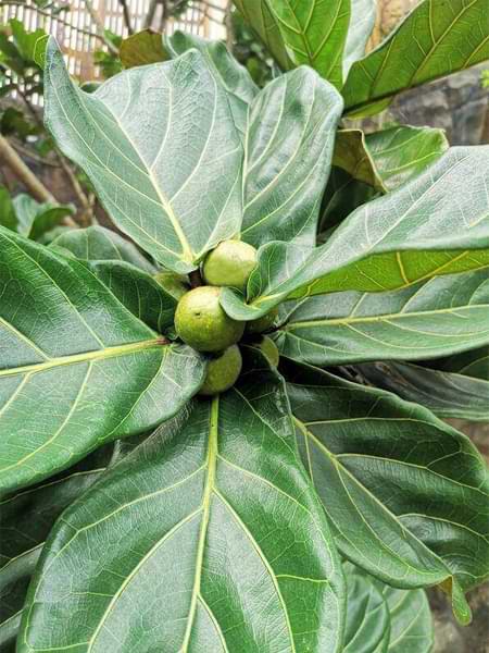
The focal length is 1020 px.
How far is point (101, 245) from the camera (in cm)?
77.3
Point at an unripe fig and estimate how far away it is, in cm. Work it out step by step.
Location: (205, 321)
Edge pixels: (183, 296), (229, 346)
Span in pixels = sqrt((229 - 183)**2 + (346 - 296)**2) = 68 px
Real span ~ 3.8 cm
Depth = focal length * real span / span in pixels = 1020 * 3.8 / 68 = 57.0 cm
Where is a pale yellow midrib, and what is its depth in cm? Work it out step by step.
Location: (205, 517)
Edge pixels: (186, 652), (218, 395)
Span in pixels = sqrt((218 - 186)**2 + (652 - 395)**2) = 259 px
Real span ~ 14.5 cm
Depth = focal length * real span / span in pixels = 1020 * 14.5 / 259 = 57.1 cm
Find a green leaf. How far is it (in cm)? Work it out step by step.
Location: (153, 158)
Edge pixels: (51, 40), (225, 238)
Span in pixels = sqrt((225 - 51)**2 + (238 - 40)**2) = 264 px
Real span ~ 16.9 cm
Depth = focal length * real span / span in pixels = 1020 * 16.9 / 264 = 65.3 cm
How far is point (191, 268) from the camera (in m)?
0.606
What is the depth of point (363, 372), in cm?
76.2
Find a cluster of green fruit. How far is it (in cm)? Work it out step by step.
Location: (215, 320)
Edge pixels: (220, 392), (225, 241)
Span in pixels = sqrt((225 - 220)**2 + (392 - 241)**2) = 151 px
Real span ~ 8.8 cm
Depth = focal length * real span / span in pixels = 1020 * 8.8 / 151 = 59.4 cm
